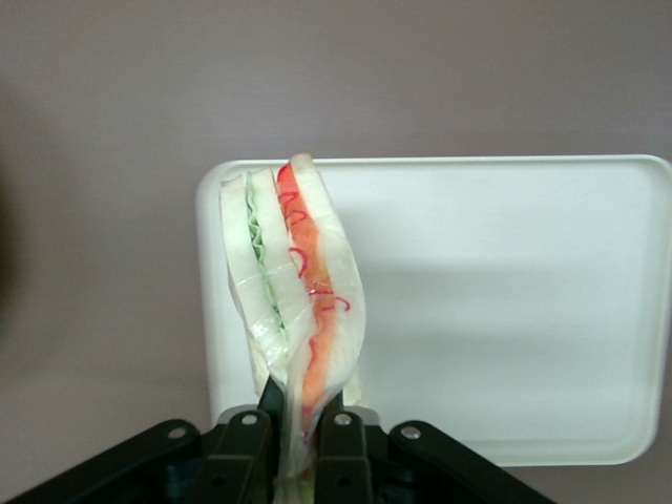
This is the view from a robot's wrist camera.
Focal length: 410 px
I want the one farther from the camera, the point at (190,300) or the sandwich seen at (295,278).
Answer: the point at (190,300)
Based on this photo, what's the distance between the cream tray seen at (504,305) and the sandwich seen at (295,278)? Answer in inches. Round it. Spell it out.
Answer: ten inches
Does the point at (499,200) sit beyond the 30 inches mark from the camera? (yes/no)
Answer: no
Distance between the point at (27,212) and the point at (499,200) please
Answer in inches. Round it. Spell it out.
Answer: fifteen inches
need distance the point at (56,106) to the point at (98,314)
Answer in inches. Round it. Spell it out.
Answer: seven inches
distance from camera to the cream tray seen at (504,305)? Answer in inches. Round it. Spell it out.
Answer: fourteen inches
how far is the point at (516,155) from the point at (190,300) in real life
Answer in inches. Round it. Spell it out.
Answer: twelve inches
